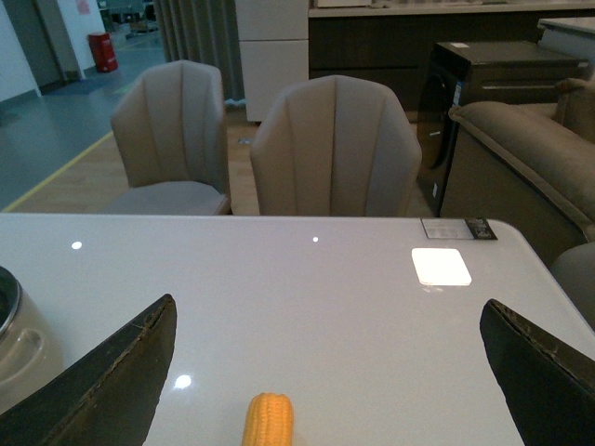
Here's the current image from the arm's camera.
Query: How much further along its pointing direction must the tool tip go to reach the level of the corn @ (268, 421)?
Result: 13.7 cm
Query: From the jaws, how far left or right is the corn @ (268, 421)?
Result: 3.7 cm to the left
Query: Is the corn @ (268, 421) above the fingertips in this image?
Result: no
